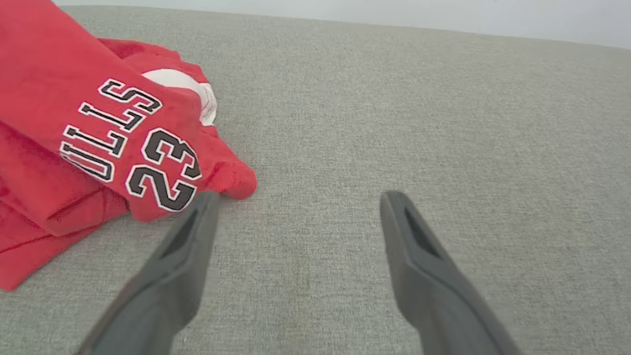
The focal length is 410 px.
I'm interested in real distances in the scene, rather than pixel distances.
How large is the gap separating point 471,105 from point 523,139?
4.6cm

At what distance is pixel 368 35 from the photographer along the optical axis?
403 mm

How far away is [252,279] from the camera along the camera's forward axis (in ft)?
0.666

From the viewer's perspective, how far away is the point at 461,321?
2.81 inches

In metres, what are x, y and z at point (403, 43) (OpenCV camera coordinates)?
(0.084, -0.131, 0.398)

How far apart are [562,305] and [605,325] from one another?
22 mm

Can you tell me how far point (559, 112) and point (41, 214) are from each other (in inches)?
14.11

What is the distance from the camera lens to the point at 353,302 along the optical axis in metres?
0.203

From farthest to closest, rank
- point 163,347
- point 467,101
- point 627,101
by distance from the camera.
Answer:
point 627,101
point 467,101
point 163,347

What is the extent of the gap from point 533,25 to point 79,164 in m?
0.688

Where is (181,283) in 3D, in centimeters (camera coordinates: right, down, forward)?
(-2.6, 2.0, 7.9)

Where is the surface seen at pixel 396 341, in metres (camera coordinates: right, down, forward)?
(0.037, 0.076, 0.195)

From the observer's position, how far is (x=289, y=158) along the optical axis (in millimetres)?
256

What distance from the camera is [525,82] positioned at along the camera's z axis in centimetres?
36.6

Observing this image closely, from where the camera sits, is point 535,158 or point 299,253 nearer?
point 299,253

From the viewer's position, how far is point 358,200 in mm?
241

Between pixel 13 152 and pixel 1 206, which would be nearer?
pixel 13 152

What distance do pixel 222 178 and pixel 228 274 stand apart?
0.049 meters

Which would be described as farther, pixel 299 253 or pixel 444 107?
pixel 444 107

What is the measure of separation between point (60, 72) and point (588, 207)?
303 mm

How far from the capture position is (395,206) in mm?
97

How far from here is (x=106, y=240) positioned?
0.205 meters

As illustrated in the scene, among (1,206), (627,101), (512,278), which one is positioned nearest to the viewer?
(1,206)
